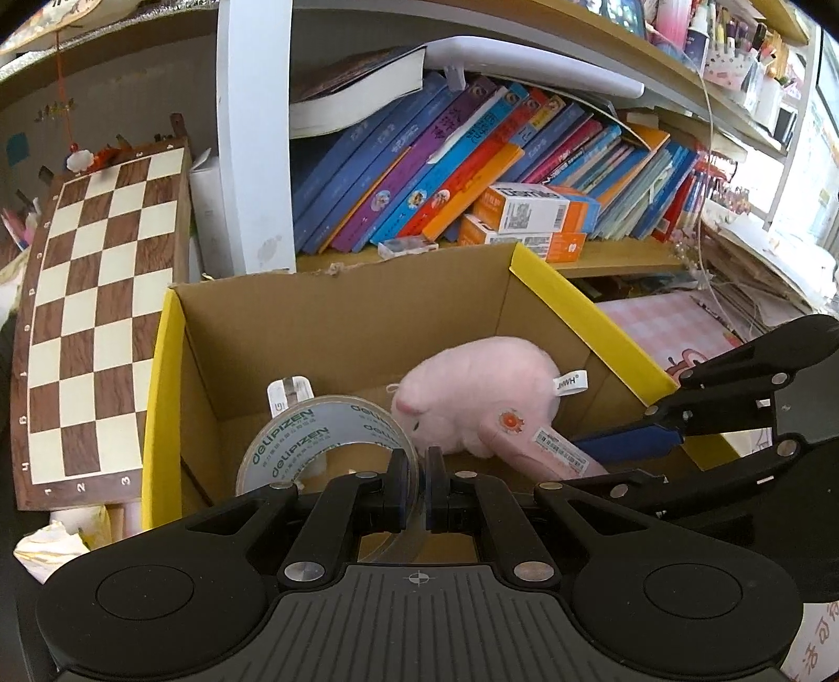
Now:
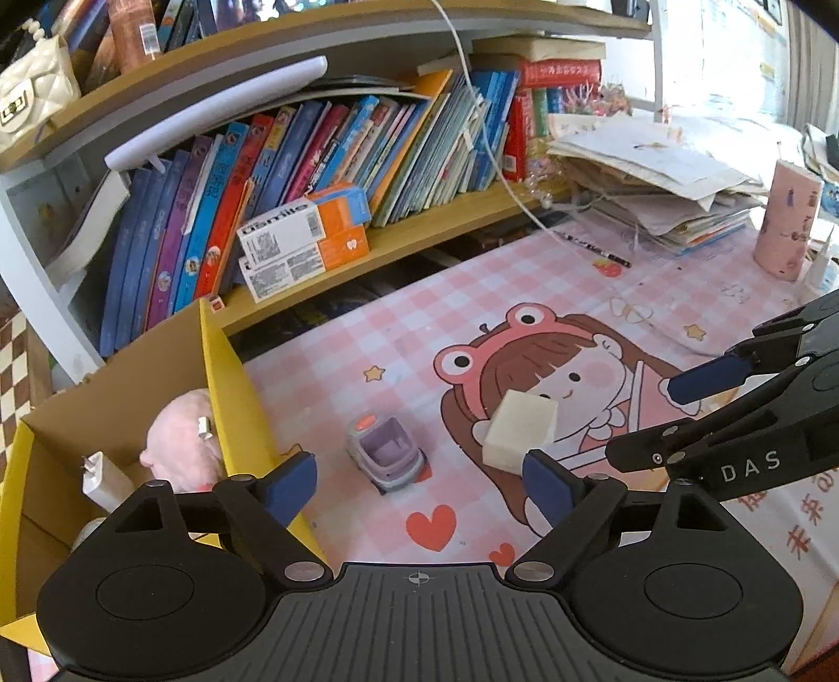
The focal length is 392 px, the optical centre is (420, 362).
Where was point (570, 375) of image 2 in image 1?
hidden
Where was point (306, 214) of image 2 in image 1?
[559, 204]
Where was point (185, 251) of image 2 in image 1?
[419, 179]
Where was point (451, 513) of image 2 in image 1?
hidden
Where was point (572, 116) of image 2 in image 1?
[715, 204]
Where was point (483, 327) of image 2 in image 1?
[670, 359]
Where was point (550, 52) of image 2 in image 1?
[719, 146]
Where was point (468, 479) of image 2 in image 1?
hidden
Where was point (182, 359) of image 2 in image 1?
[463, 297]
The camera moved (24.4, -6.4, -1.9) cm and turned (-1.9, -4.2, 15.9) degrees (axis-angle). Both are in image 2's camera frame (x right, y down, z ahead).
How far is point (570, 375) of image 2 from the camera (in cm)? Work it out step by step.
In image 1: hidden, so can't triangulate
Depth ≈ 32.5 cm
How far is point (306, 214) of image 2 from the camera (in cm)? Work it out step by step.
In image 1: (559, 204)
Lens distortion: too large to triangulate
Depth ≈ 38.2 cm
